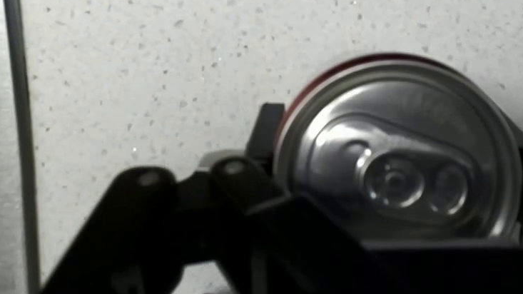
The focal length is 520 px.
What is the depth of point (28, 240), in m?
0.253
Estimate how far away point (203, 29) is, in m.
0.232
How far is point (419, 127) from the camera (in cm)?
12.4
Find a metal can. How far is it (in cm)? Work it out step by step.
Pixel: (397, 150)
Edge pixels: (276, 147), (517, 147)
Size in pixels = 517 − 276 = 241 px
Physical size ≈ 5.7 cm
Distance = focal length × physical size ÷ size in pixels = 520 × 5.7 ÷ 241 = 12.3 cm
